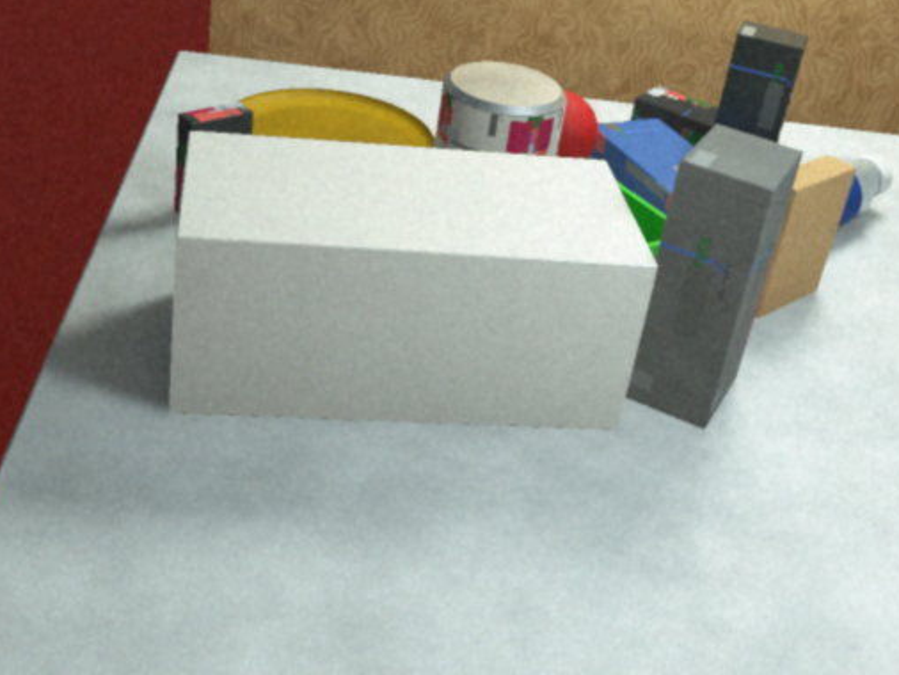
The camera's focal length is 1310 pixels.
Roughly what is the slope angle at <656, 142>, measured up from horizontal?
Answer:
0°.
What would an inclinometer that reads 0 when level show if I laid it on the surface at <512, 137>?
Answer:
90°.
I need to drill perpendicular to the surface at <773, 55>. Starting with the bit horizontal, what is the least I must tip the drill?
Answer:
0°.
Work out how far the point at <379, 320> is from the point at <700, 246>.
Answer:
163 mm.
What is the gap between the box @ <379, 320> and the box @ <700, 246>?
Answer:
10 mm.
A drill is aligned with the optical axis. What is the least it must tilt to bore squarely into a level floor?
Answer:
57°.
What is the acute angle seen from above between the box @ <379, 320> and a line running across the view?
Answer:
7°.
